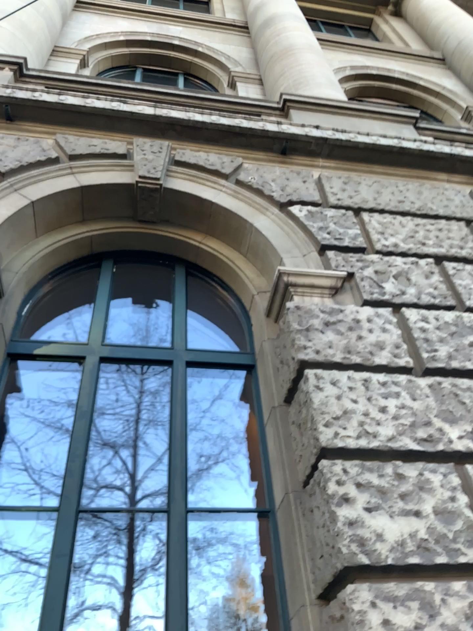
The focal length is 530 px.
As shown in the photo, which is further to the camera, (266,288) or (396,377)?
(266,288)

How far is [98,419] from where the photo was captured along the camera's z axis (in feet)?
10.1

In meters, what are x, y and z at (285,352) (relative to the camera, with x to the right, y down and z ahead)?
(0.29, 0.25, 3.09)

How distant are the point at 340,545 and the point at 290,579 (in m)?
0.53

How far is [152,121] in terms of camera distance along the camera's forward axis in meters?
4.16

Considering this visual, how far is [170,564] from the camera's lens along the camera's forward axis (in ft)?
8.26

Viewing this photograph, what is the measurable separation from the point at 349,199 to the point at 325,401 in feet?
6.45

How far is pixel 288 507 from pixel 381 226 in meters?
2.08

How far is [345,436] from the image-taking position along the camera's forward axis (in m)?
2.42

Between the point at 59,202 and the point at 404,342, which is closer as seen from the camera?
the point at 404,342

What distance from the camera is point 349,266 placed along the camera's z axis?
133 inches

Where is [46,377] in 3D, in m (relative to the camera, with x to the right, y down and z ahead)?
(-1.62, 0.58, 4.53)

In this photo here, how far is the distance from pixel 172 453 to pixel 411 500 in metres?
1.27

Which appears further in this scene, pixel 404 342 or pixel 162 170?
pixel 162 170

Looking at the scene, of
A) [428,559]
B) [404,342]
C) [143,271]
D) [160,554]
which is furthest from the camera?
[143,271]

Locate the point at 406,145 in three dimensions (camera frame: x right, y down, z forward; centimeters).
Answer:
(145, -139, 449)

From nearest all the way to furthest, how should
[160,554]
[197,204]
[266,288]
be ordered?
[160,554]
[266,288]
[197,204]

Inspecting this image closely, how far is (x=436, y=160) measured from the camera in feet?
14.9

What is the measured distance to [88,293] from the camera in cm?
408

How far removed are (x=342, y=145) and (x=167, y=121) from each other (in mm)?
1456

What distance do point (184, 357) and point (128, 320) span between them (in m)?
1.59

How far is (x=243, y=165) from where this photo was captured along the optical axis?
4.10 m

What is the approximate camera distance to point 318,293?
3.20 meters
